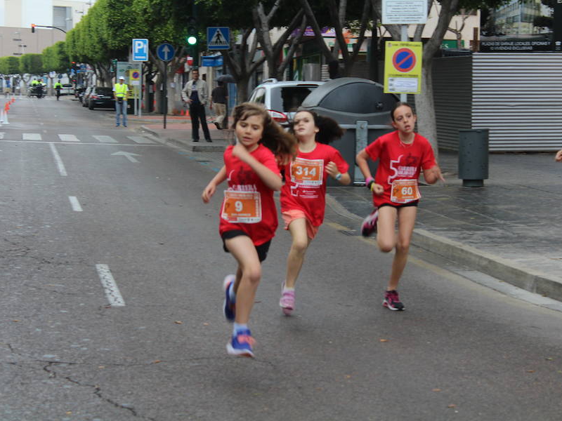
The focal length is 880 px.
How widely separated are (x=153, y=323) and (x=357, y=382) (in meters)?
1.76

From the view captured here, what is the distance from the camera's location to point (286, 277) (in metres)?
6.34

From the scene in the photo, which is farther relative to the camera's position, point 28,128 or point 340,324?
point 28,128

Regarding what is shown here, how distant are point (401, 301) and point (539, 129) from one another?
50.1 feet

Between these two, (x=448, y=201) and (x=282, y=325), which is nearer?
(x=282, y=325)

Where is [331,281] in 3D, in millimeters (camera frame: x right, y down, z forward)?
(436, 619, 7641)

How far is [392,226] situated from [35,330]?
8.80ft

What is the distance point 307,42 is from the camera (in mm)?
37125

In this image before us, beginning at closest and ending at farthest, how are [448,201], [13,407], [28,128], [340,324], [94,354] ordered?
[13,407], [94,354], [340,324], [448,201], [28,128]

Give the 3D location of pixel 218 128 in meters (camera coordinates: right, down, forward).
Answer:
(-2.06, -2.71, 29.19)

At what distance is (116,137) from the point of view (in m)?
26.6

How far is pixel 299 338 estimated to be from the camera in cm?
572

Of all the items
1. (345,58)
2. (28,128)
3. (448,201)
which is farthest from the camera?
(28,128)

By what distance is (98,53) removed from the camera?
61.6m

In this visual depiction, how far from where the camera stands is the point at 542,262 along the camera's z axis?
799 cm

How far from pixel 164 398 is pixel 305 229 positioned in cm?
221

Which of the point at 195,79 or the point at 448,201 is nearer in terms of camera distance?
the point at 448,201

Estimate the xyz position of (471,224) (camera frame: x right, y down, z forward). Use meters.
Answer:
(2.21, 0.17, 10.19)

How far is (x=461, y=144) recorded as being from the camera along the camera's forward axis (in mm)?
13813

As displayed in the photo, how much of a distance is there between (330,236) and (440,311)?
11.7 feet

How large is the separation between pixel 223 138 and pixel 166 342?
2009cm

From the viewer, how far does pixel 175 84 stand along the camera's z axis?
5359 cm

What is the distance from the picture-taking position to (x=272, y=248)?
30.5 feet
